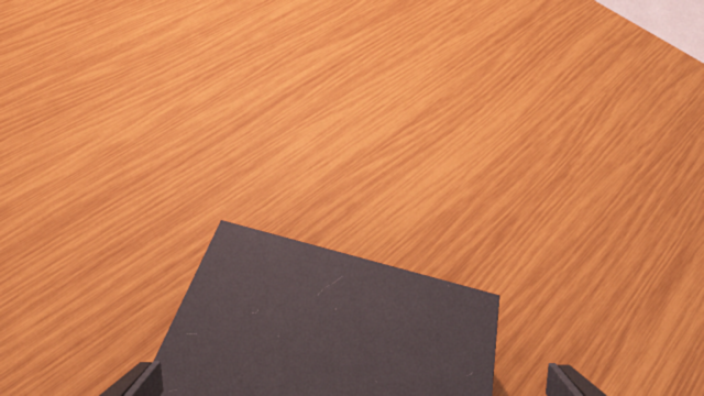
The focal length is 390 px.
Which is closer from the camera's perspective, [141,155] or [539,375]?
[539,375]

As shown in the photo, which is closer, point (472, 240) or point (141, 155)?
point (472, 240)

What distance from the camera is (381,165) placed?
1.229 feet

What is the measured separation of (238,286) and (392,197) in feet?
0.571

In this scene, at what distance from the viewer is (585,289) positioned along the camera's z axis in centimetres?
32.6

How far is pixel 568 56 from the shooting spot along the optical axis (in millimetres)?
463

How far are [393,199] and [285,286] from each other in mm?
157

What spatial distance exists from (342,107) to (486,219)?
0.602 ft

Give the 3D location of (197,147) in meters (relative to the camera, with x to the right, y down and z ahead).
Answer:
(-0.149, -0.048, 0.373)

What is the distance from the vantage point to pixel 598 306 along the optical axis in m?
0.319

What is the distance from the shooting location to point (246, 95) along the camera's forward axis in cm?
40.8

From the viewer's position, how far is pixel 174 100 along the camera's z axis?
0.400m

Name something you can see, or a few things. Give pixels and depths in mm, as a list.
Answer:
- box (323,326): 222 mm

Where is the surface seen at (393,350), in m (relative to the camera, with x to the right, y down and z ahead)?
(0.023, 0.085, 0.217)

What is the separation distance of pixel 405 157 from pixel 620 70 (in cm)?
29.5

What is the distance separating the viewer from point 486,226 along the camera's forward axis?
13.75 inches

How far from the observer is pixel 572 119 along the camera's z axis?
416 mm
